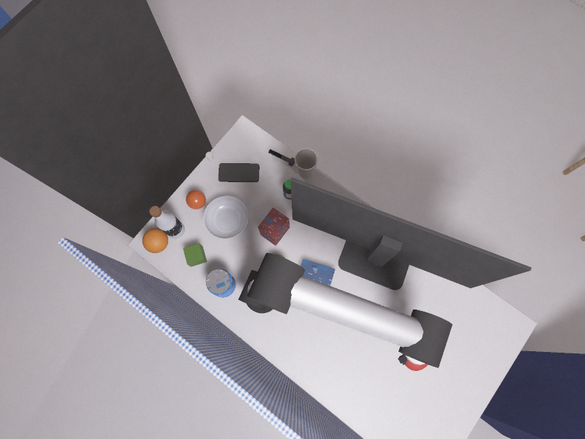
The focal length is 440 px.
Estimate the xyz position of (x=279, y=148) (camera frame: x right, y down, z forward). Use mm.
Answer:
(-45, -253, 1564)

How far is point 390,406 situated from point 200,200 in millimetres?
878

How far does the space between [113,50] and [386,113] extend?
1643 millimetres

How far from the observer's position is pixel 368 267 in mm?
1439

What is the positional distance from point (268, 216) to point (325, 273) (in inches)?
10.21

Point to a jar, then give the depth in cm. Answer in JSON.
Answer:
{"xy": [220, 283], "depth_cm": 133.3}

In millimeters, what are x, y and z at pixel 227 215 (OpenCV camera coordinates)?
(-222, -14, 1497)

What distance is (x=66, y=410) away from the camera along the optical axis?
2174mm

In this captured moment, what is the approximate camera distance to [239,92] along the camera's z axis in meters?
2.62

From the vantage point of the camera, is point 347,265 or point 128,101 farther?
point 128,101

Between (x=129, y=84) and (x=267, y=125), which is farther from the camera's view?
(x=267, y=125)

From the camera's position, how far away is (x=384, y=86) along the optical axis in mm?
2623

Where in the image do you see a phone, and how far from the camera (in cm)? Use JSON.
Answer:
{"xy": [238, 173], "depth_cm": 153.2}

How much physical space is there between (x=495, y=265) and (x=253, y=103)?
187.7 cm

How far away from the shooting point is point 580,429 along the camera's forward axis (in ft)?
4.48

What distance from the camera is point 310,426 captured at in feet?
4.15

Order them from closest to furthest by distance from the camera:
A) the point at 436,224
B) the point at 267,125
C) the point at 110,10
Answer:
the point at 110,10, the point at 436,224, the point at 267,125

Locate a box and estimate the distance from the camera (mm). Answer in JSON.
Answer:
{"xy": [318, 271], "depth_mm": 1415}

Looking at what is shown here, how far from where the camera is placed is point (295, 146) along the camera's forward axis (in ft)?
8.30

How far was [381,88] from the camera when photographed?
2.62 m

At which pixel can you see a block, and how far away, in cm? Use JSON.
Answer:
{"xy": [194, 254], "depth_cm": 141.0}
